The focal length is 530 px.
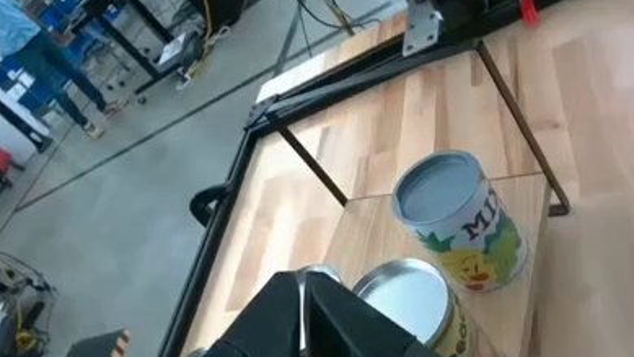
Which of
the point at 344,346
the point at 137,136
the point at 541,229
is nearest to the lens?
the point at 344,346

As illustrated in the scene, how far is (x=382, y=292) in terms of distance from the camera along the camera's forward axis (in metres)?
0.334

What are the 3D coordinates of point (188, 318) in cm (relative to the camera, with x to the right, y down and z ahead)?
(-16.5, 18.0, 65.7)

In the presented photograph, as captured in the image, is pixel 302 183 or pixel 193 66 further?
pixel 193 66

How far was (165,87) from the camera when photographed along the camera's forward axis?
471.9 cm

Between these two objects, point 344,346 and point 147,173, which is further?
point 147,173

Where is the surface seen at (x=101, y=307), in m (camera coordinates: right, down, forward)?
(-1.171, 0.702, 2.732)

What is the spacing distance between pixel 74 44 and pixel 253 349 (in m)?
5.686

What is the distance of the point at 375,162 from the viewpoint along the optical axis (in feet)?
2.182

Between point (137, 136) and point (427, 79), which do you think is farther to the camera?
point (137, 136)

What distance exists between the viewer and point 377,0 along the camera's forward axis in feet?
10.100

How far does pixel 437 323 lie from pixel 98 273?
3.118 m

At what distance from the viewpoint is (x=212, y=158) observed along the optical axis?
315.3 cm

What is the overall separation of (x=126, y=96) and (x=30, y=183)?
141.8 centimetres

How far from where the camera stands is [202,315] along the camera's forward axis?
2.156 feet

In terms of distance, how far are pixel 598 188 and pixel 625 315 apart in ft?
0.389

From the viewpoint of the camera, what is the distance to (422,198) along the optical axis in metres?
0.384

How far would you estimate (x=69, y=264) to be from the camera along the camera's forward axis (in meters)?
3.363

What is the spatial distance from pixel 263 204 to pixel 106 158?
4030mm

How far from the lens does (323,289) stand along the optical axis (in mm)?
96

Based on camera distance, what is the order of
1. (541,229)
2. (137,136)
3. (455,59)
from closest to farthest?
(541,229) < (455,59) < (137,136)

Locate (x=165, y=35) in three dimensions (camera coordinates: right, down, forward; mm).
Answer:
(-1450, -1367, 4961)

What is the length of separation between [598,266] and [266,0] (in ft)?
14.806
